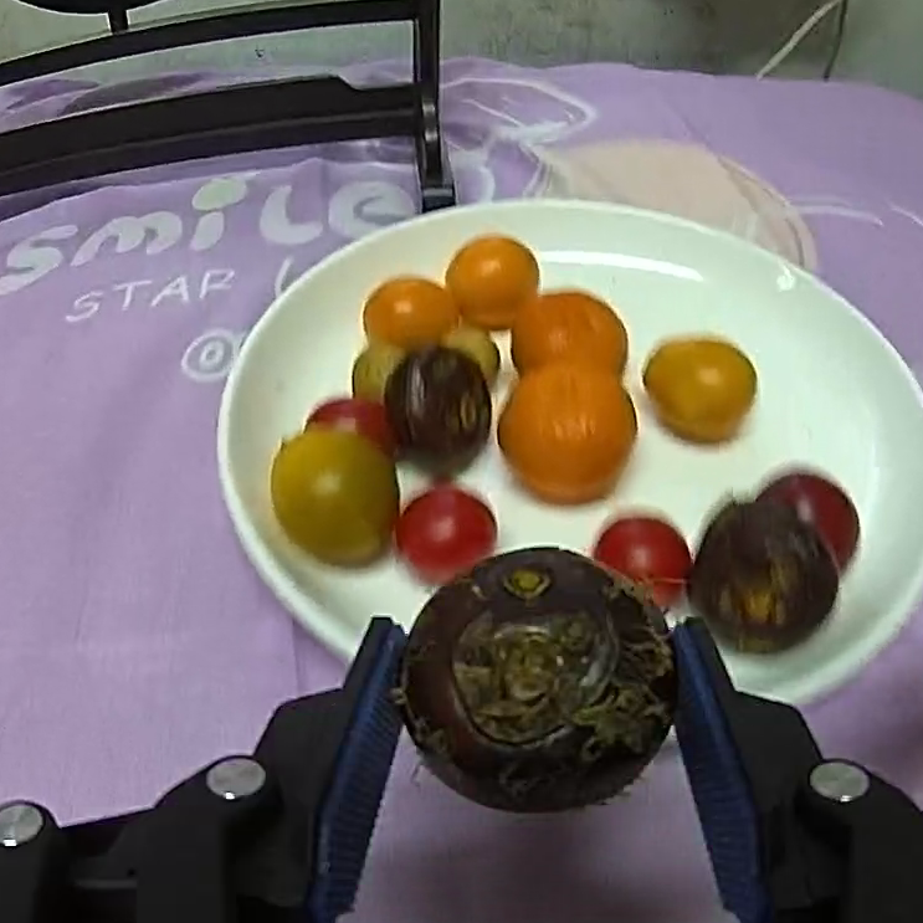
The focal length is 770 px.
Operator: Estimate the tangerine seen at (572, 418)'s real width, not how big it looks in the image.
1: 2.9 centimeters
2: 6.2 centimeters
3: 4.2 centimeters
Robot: 3
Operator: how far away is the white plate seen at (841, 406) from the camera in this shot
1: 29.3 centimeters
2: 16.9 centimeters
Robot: 1
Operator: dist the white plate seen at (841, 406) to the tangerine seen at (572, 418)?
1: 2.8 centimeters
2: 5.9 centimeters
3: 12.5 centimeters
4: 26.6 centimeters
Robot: 3
